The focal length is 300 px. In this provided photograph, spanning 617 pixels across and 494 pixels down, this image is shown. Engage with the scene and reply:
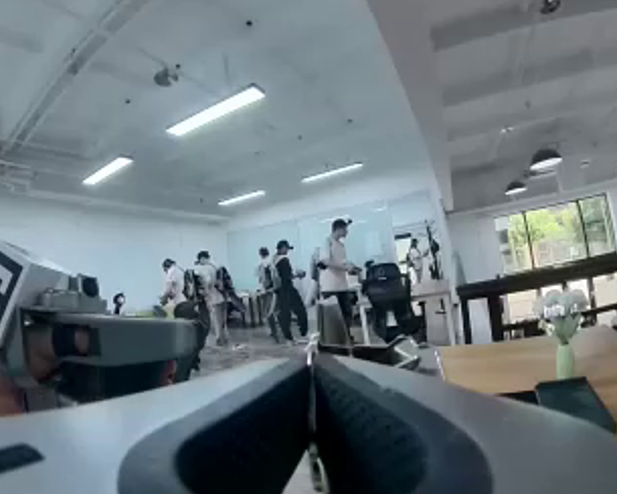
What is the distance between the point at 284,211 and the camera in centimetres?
618.0

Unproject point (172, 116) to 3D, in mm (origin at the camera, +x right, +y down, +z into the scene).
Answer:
(-1990, -1866, 3978)

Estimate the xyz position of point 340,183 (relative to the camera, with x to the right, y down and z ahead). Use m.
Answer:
(0.652, -1.275, 6.004)

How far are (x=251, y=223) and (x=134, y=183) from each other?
247.9cm

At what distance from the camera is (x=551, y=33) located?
2.720m

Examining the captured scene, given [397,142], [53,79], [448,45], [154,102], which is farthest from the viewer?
[397,142]

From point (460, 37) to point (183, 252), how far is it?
609.5 cm

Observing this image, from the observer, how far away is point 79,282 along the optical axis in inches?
9.05

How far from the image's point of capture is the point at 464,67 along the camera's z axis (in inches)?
140.70

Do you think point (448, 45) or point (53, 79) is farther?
point (448, 45)

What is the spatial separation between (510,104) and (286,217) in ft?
15.525

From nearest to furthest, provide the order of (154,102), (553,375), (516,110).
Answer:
(553,375) < (154,102) < (516,110)

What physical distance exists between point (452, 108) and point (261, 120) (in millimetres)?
3110

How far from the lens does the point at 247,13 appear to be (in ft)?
7.773

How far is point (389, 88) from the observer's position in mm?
3999

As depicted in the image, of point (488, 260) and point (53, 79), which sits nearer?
point (53, 79)

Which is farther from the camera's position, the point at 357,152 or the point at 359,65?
the point at 357,152

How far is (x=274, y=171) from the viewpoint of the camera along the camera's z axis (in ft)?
20.730

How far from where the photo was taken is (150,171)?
18.242 ft

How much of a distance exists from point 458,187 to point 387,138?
2283mm

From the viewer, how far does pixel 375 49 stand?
3.127 m

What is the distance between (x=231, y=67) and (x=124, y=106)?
163.3 centimetres

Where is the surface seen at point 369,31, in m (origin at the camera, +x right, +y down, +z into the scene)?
(0.669, -2.343, 2.815)
